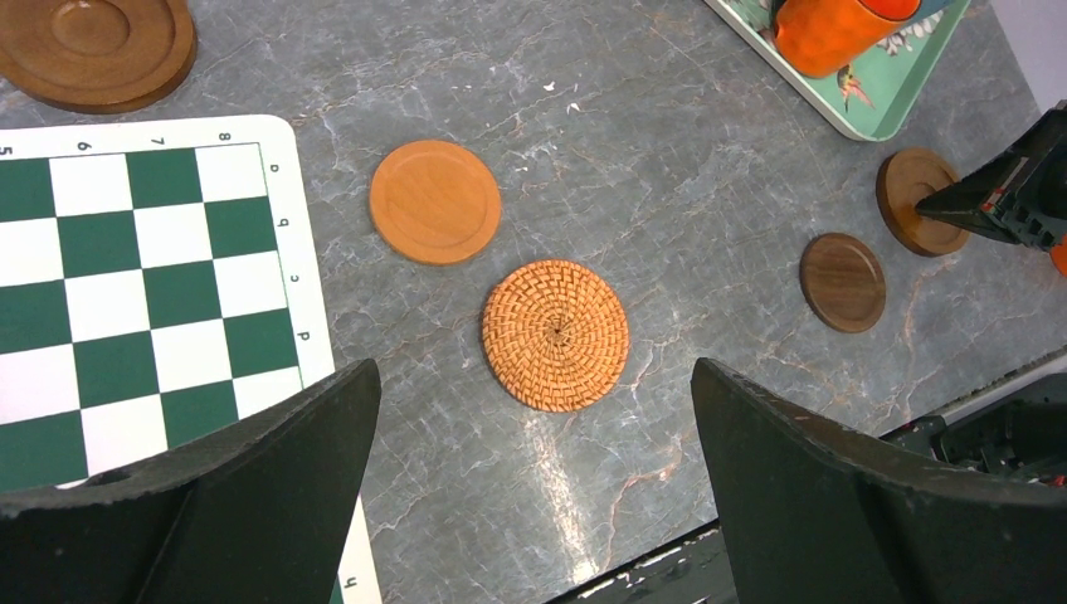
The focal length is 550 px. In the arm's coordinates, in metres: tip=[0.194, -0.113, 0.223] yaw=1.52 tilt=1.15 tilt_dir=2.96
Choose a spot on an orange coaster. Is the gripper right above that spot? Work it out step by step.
Orange coaster: pixel (434, 194)
Going straight down, the gripper lands at: (441, 413)
Offset right in the image ≈ -0.012 m
Offset up in the image ≈ 0.148 m
Image right, in the arm's axes = (cos(yaw), sin(yaw)) = (cos(1.52), sin(1.52)) = (0.051, 0.999)
Image up, in the arm's axes = (-sin(yaw), cos(yaw)) = (-0.999, 0.051)
Move = offset right × image right + offset up × image up = -0.012 × (0.051, 0.999) + 0.148 × (-0.999, 0.051) = (-0.148, -0.004) m
Target = tip + move = (0.194, -0.113) + (-0.148, -0.004) = (0.046, -0.117) m
Length of the move = √((-0.148)² + (-0.004)²) = 0.148 m
Lined up (within 0.02 m)? 0.148 ≥ 0.02, so no
